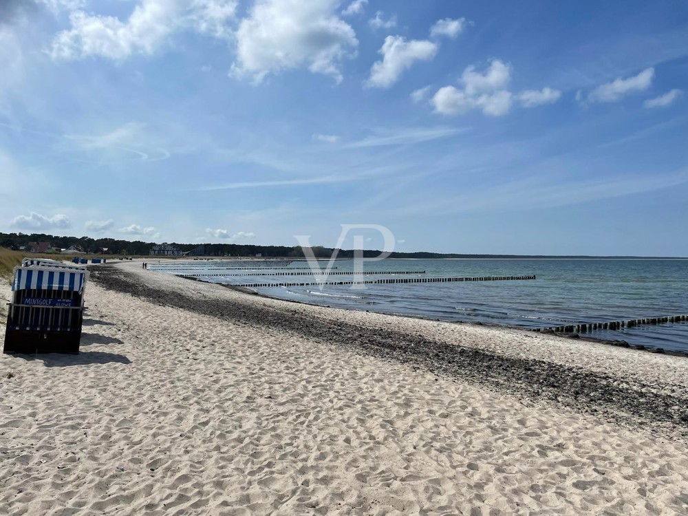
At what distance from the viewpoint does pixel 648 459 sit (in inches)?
210

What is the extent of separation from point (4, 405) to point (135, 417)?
5.76 ft

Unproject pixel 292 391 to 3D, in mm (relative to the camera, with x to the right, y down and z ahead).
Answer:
(-856, 2234, 7203)

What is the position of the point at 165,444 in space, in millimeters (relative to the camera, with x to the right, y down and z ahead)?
(-2054, 2142, 4965)

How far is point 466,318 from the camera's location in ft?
72.9

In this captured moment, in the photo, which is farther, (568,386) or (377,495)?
(568,386)

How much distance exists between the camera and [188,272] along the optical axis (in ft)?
212

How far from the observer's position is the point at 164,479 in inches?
165

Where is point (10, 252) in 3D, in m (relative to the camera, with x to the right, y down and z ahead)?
(-29.07, -0.51, 37.62)

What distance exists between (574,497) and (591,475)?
0.64 metres

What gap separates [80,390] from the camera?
6.57 meters

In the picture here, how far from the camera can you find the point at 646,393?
862 cm

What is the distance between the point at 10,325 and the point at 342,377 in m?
6.43

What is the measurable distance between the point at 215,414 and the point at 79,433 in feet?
5.30

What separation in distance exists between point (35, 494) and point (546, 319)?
23208 millimetres

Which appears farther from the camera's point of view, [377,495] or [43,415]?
[43,415]

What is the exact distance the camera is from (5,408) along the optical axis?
561 centimetres

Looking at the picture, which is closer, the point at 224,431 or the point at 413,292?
the point at 224,431

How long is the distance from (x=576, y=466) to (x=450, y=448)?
1.41 metres

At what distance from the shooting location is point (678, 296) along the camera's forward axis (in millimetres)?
36531

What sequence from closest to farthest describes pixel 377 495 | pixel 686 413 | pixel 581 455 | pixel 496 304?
pixel 377 495
pixel 581 455
pixel 686 413
pixel 496 304

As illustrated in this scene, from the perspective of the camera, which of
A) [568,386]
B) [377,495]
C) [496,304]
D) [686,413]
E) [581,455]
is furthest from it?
[496,304]

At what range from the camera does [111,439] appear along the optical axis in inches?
195
